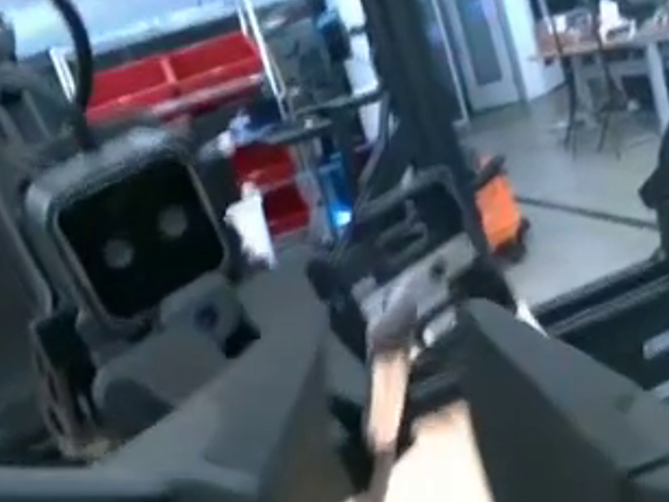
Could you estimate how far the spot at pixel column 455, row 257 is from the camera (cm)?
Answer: 22.2 cm
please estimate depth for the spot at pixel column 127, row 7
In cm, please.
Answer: 444.6 cm
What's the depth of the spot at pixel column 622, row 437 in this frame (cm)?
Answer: 6.5 cm
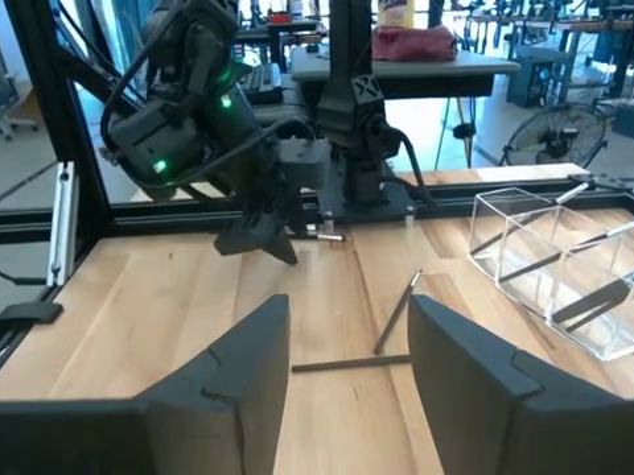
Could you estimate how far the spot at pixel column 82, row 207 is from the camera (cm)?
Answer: 53.9 cm
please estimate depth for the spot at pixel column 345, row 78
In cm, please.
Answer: 50.1 cm
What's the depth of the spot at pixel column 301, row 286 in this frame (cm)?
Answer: 46.0 cm
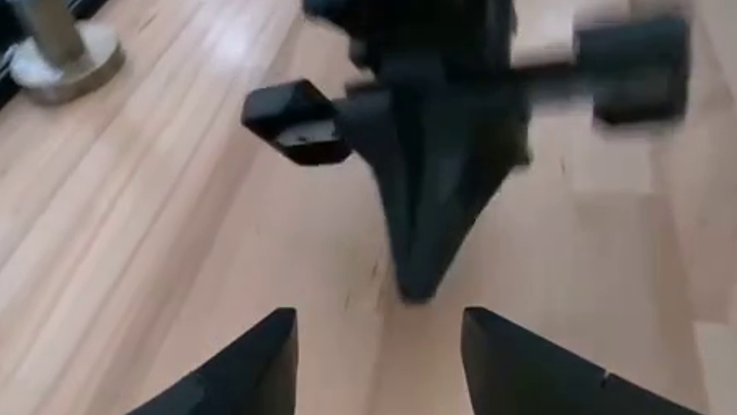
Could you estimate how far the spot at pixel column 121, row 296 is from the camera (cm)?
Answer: 29.6 cm
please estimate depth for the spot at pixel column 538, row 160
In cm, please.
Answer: 32.8 cm
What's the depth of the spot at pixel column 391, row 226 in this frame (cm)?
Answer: 21.5 cm
